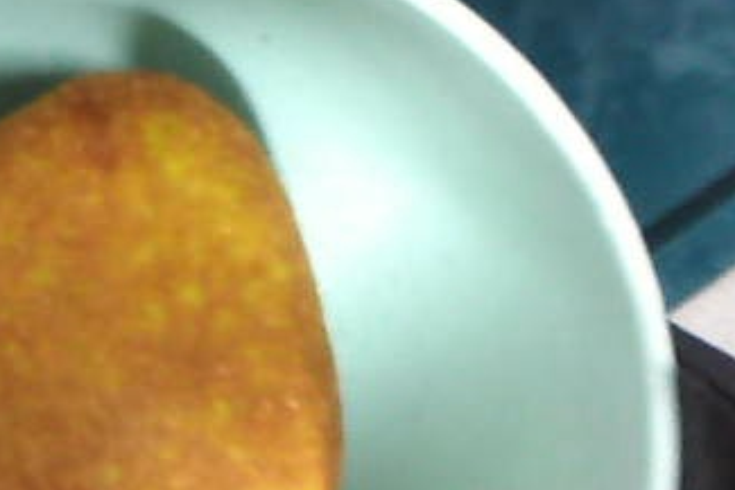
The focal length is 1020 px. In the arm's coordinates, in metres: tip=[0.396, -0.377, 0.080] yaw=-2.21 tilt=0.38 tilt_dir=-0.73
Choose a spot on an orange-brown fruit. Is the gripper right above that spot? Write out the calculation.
Orange-brown fruit: pixel (109, 348)
Spot straight below the gripper: (255, 344)
Offset right in the picture ≈ -0.017 m
Offset up in the picture ≈ 0.001 m
Picture right, in the arm's axes = (cos(yaw), sin(yaw)) = (cos(-2.21), sin(-2.21)) = (-0.597, -0.803)
Picture up, in the arm's axes = (-sin(yaw), cos(yaw)) = (0.803, -0.597)
Move = offset right × picture right + offset up × picture up = -0.017 × (-0.597, -0.803) + 0.001 × (0.803, -0.597) = (0.011, 0.013) m
New position = tip + move = (0.396, -0.377) + (0.011, 0.013) = (0.407, -0.364) m
Distance to move = √(0.011² + 0.013²) = 0.017 m
Lined up (within 0.02 m)? 0.017 < 0.02, so yes
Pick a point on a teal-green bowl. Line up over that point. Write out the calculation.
Teal-green bowl: pixel (500, 213)
Spot straight below the gripper: (255, 344)
Offset right in the picture ≈ 0.032 m
Offset up in the picture ≈ 0.015 m
Picture right, in the arm's axes = (cos(yaw), sin(yaw)) = (cos(-2.21), sin(-2.21)) = (-0.597, -0.803)
Picture up, in the arm's axes = (-sin(yaw), cos(yaw)) = (0.803, -0.597)
Move = offset right × picture right + offset up × picture up = 0.032 × (-0.597, -0.803) + 0.015 × (0.803, -0.597) = (-0.007, -0.035) m
New position = tip + move = (0.396, -0.377) + (-0.007, -0.035) = (0.389, -0.412) m
Distance to move = √((-0.007)² + (-0.035)²) = 0.036 m
Lined up before the move (within 0.02 m)? 0.036 ≥ 0.02, so no
